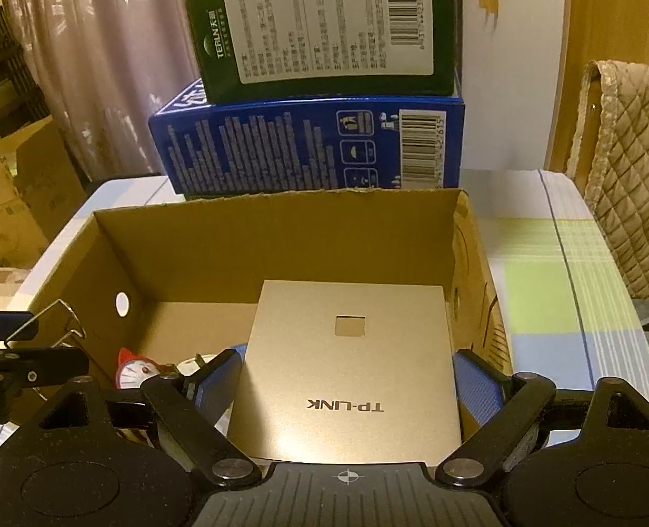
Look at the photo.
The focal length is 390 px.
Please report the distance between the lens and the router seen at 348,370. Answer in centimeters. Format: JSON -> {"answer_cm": 13.7}
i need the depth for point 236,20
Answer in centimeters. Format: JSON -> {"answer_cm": 25.2}
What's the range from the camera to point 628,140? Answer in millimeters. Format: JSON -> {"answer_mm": 381}
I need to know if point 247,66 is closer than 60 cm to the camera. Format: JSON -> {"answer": true}
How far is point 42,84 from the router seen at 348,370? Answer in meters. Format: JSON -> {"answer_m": 2.013}
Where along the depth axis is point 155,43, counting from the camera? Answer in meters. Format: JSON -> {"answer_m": 1.215}
